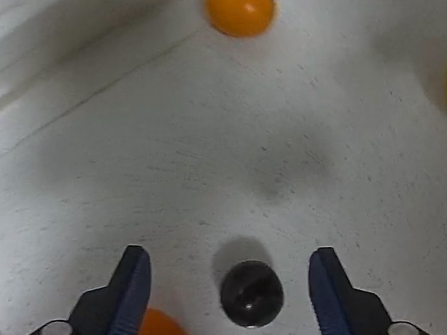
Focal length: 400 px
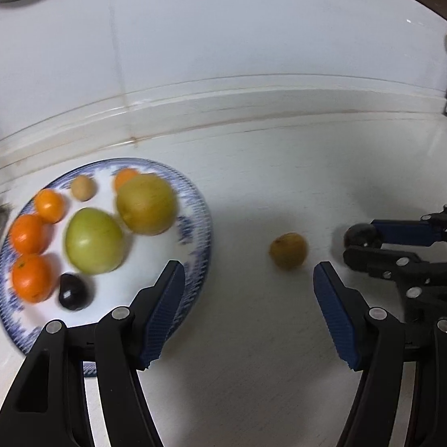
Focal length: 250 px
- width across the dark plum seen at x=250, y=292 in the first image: 2.5 cm.
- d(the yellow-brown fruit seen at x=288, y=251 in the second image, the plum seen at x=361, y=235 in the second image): 5.2 cm.
